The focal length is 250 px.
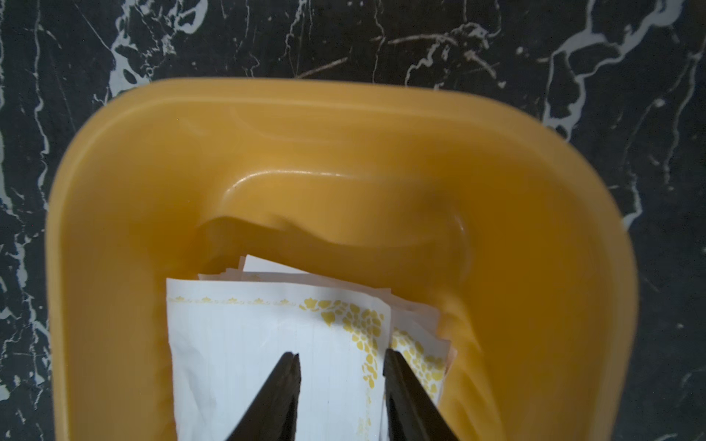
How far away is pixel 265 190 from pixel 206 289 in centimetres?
4.9

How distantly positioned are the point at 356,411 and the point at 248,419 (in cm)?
6.5

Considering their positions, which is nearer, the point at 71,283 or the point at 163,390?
the point at 71,283

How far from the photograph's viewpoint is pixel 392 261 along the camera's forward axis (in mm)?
119

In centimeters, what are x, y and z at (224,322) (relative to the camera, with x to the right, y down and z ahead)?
(-5.2, 4.1, 11.0)

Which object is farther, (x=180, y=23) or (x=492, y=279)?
(x=180, y=23)

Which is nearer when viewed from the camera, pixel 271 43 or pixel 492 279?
pixel 492 279

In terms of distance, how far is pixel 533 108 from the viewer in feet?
0.37

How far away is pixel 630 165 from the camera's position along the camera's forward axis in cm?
10.9

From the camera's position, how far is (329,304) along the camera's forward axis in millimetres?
106

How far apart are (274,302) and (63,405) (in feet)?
0.23

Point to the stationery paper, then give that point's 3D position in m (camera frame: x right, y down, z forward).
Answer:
[249, 344], at (-0.042, 0.051, 0.111)

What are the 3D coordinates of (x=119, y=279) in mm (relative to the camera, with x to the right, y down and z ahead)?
(-83, 19, 91)

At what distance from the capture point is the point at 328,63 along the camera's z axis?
0.402 ft

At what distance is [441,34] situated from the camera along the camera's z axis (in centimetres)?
11.4

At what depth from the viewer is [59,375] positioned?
79mm

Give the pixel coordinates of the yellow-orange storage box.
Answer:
(344,133)

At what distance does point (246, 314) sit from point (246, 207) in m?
0.05

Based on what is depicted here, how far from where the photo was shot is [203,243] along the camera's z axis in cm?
12.4
